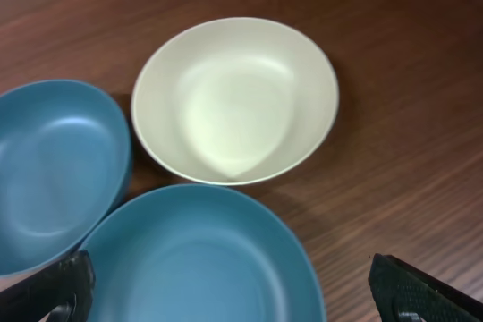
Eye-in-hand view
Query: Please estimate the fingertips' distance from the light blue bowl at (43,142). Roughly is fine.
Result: 13 in
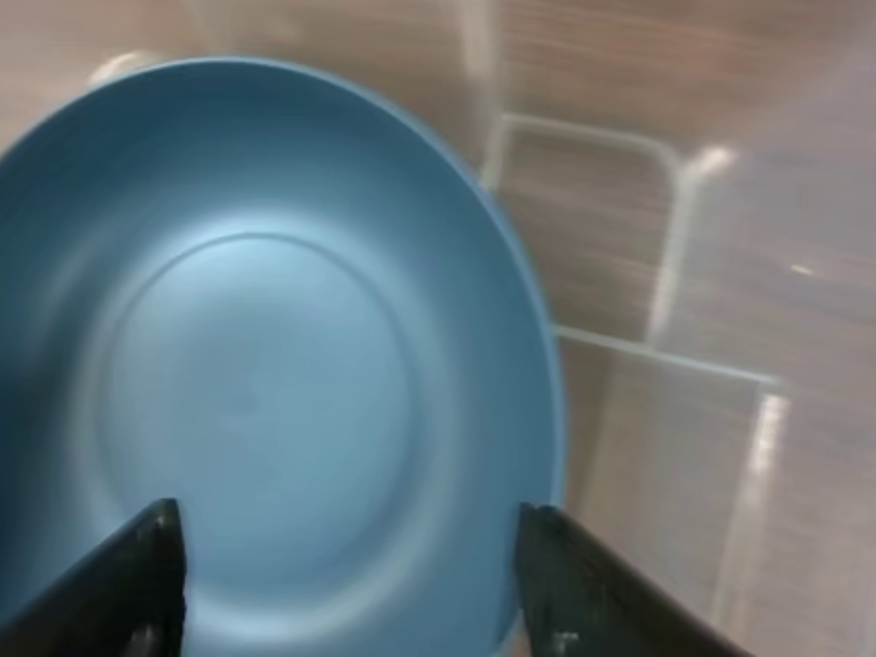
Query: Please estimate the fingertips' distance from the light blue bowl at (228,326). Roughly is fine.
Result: 6 in
